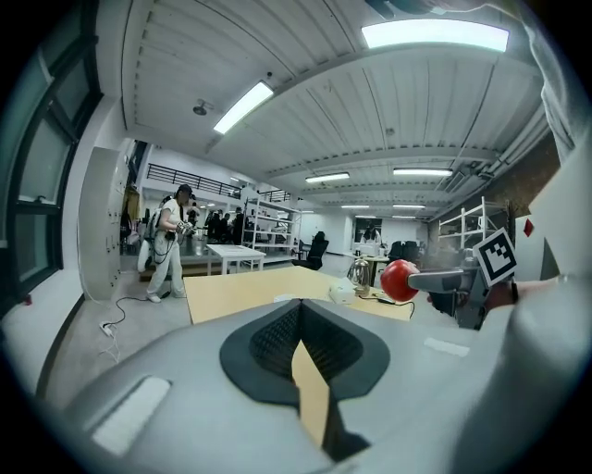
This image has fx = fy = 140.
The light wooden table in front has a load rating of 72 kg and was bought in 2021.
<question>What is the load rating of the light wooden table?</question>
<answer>72 kg</answer>
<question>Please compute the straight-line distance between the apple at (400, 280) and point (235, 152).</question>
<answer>3.76 metres.</answer>
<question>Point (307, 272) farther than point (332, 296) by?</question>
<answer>0.49 metres.</answer>
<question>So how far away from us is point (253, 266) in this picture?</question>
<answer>3.63 metres.</answer>
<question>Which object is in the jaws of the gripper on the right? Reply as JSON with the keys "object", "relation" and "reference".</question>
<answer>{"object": "red apple", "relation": "in", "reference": "jaws of the gripper on the right"}</answer>
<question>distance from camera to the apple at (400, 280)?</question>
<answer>0.21 metres.</answer>
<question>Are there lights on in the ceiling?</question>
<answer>Yes, several ceiling lights are on.</answer>
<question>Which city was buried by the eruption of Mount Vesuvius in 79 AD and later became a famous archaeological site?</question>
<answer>Pompeii was buried by the eruption of Mount Vesuvius in 79 AD.</answer>
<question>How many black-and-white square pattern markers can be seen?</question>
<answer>Just one</answer>
